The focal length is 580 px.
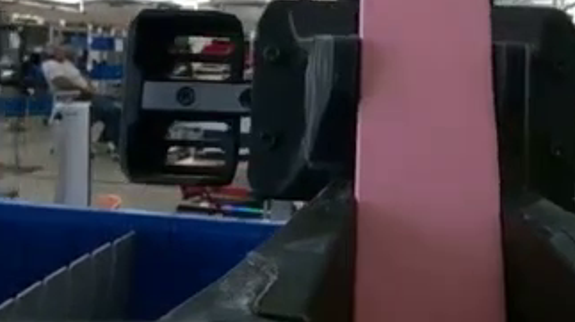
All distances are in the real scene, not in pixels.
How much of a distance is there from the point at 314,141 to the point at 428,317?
41 mm

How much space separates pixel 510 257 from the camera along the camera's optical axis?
0.10m

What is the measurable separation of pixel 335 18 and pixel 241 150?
0.06m

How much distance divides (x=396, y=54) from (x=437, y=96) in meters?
0.01

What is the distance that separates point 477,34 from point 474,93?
0.039ft

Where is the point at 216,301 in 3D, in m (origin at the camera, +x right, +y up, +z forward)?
(-0.007, -0.015, 0.066)

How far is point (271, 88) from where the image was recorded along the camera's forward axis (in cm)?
17.2

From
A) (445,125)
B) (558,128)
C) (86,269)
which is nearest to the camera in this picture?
(445,125)

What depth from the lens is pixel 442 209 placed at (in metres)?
0.10

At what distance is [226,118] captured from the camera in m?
0.19

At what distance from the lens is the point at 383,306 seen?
0.320ft

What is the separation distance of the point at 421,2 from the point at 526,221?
47 millimetres

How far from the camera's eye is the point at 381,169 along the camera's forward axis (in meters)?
0.10

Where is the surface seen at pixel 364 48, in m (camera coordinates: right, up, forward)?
(0.015, 0.022, 0.110)

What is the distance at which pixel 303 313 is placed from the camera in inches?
2.48

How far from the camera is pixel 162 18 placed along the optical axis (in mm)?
190

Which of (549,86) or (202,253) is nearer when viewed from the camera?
(549,86)

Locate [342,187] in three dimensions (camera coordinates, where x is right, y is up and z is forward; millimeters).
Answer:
(10, -5, 104)

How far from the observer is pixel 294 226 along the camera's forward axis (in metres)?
0.09

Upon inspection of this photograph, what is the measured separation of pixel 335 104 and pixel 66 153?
10.228ft

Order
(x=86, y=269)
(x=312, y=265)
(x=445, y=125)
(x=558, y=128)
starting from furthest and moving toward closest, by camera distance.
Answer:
(x=86, y=269), (x=558, y=128), (x=445, y=125), (x=312, y=265)

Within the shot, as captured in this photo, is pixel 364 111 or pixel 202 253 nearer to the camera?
pixel 364 111

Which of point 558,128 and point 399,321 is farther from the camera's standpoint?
point 558,128
